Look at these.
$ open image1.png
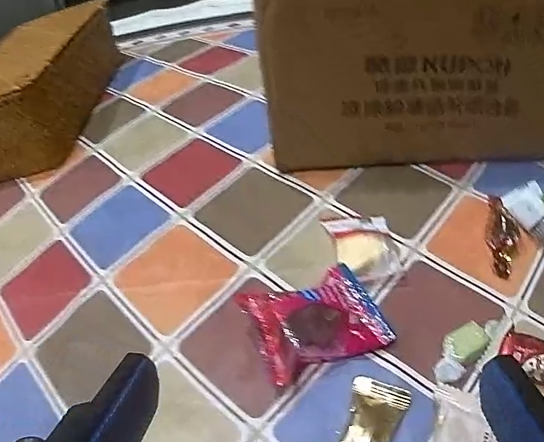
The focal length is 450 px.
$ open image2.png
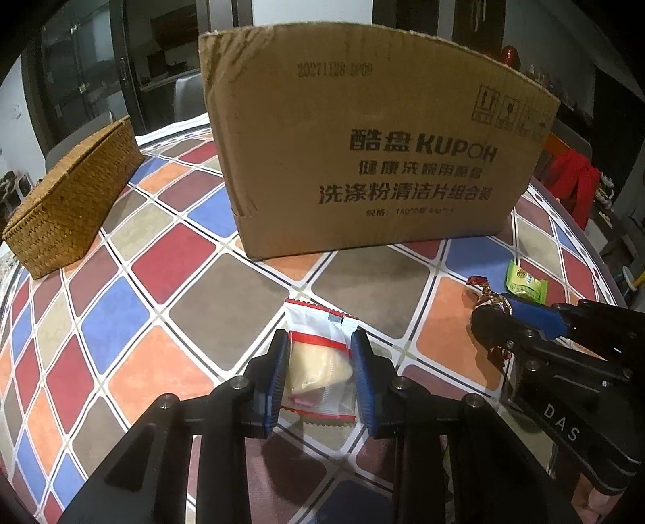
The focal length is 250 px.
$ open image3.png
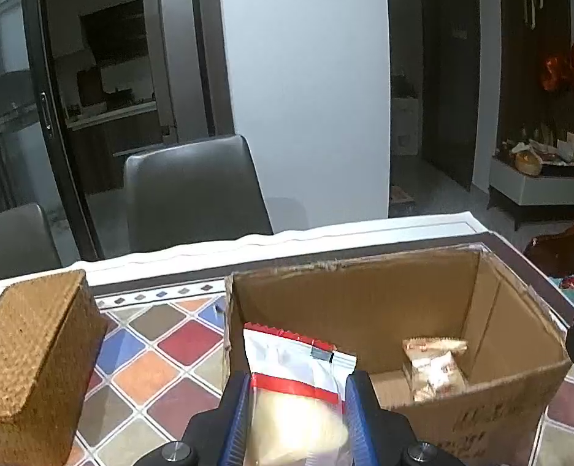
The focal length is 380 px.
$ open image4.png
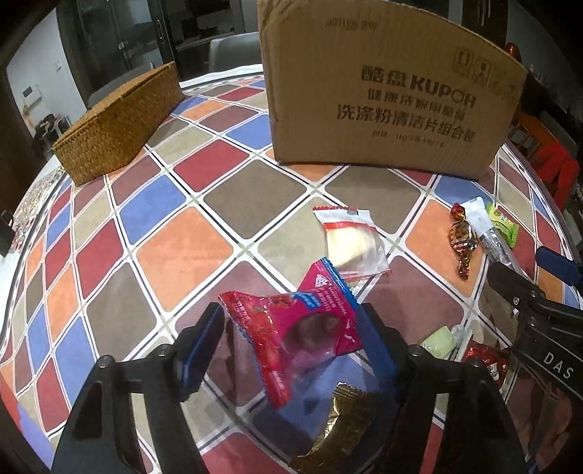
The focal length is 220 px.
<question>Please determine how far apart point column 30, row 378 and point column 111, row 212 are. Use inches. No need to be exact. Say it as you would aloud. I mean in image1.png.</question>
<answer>six inches</answer>
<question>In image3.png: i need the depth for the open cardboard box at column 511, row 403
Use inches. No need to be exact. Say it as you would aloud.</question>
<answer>eight inches</answer>
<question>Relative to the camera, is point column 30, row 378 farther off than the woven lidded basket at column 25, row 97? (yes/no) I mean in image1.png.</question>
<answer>no</answer>
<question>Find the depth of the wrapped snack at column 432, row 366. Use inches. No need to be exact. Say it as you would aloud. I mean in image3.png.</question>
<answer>thirteen inches</answer>
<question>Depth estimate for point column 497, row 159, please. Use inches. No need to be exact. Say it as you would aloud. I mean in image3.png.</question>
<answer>eighty-eight inches</answer>
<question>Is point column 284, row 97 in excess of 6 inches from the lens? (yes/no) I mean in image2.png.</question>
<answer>no</answer>
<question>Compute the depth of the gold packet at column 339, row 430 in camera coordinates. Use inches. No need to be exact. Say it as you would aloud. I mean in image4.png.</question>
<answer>three inches</answer>
